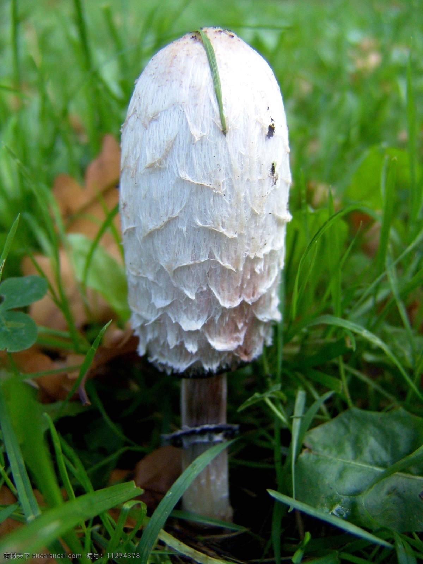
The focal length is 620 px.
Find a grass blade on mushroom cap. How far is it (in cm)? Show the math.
Pixel: (214, 75)
Edge pixels: (202, 28), (225, 134)
Apparent span = sqrt((225 - 202)^2 + (134 - 28)^2) = 108 px
Actual span ≈ 2.7 cm
Distance from the camera = focal length * actual span / apparent span = 620 * 2.7 / 108 = 15.5 cm
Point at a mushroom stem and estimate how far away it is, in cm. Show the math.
Pixel: (216, 473)
Edge pixels: (202, 378), (210, 516)
Apparent span = sqrt((210 - 202)^2 + (516 - 378)^2) = 138 px
Actual span ≈ 4.3 cm
Distance from the camera = focal length * actual span / apparent span = 620 * 4.3 / 138 = 19.3 cm
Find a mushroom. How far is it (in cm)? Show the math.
Pixel: (204, 227)
Edge pixels: (201, 512), (208, 28)
Apparent span = sqrt((208 - 201)^2 + (512 - 28)^2) = 484 px
Actual span ≈ 12.5 cm
Distance from the camera = focal length * actual span / apparent span = 620 * 12.5 / 484 = 16.0 cm
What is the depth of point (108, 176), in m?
0.287
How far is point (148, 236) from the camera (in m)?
0.163
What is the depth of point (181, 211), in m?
0.157
